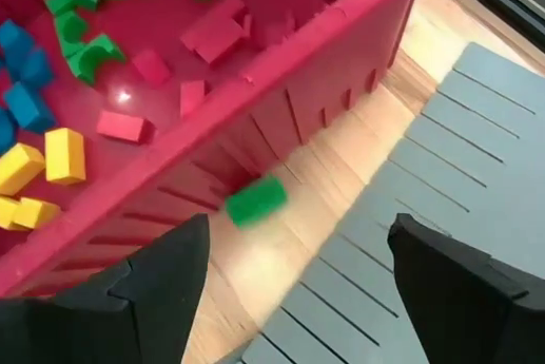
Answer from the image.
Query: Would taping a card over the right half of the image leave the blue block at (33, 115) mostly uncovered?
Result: Yes
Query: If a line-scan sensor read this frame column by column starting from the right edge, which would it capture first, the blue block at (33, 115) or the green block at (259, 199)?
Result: The green block
